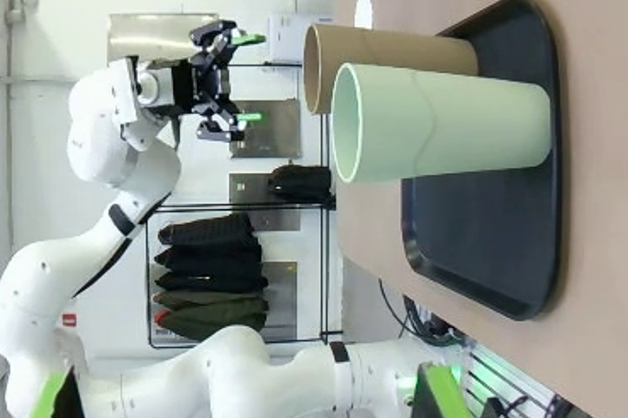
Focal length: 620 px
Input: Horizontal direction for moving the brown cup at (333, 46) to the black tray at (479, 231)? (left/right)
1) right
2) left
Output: 1
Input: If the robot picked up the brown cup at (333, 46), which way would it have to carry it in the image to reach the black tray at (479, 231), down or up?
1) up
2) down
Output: 2
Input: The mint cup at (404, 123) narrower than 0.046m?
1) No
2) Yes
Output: 1
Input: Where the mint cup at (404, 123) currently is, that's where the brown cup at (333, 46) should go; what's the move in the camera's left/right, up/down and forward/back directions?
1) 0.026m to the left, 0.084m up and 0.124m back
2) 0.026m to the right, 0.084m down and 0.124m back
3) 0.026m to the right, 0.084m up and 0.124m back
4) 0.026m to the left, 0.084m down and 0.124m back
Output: 2
